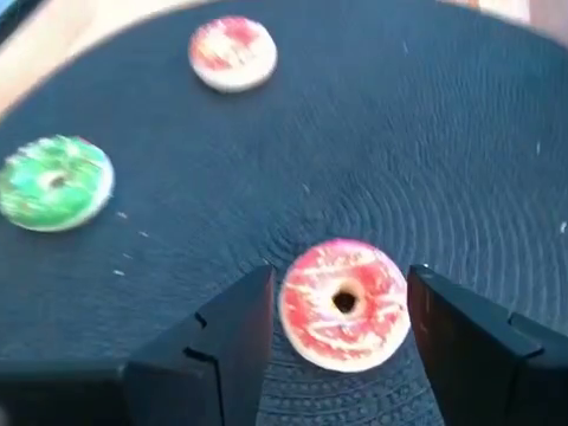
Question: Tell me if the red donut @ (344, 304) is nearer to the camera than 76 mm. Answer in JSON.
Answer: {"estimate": false}

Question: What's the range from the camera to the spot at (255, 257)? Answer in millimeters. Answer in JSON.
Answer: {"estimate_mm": 172}

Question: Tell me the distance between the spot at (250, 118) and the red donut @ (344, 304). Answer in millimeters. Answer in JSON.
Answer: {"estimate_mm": 121}

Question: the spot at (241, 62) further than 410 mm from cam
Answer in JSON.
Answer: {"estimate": false}

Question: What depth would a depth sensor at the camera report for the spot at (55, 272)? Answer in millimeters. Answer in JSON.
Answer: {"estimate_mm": 180}

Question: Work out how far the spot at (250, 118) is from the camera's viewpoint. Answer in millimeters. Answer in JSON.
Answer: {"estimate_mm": 217}

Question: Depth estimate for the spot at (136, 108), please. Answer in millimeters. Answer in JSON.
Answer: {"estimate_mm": 231}

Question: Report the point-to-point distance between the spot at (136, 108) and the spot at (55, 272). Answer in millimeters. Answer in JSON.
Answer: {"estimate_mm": 104}

